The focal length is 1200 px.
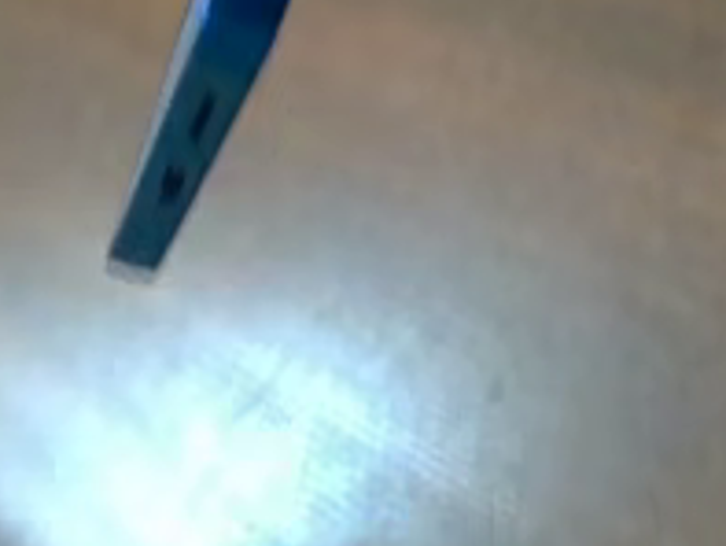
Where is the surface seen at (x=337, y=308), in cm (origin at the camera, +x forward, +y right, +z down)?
(36.1, -0.7, 1.0)

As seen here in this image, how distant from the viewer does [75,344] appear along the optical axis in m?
0.452

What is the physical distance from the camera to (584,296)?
302 mm

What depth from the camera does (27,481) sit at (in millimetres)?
461

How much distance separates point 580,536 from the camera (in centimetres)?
29.6

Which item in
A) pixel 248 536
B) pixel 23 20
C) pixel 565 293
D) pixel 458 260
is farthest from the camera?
pixel 23 20

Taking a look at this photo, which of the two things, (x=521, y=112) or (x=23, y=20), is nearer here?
(x=521, y=112)

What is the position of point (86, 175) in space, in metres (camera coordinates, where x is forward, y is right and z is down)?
(0.462, -0.106, -0.038)

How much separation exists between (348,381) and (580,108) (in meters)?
0.106

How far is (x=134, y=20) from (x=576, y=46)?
8.14 inches

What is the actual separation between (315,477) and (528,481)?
0.076 m

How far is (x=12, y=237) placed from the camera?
49.4cm

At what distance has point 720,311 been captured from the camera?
276mm

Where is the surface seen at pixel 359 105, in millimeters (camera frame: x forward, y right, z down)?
(366, -1, -52)

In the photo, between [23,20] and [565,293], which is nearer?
[565,293]

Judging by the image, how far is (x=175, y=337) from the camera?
0.413 m

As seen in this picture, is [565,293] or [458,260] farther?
[458,260]

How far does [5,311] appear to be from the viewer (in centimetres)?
48.8

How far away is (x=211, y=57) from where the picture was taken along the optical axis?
0.125 m

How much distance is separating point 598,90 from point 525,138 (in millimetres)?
25

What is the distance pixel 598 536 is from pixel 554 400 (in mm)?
34

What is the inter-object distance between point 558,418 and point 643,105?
8.1 centimetres

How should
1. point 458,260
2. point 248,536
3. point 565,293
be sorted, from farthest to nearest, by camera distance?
point 248,536
point 458,260
point 565,293
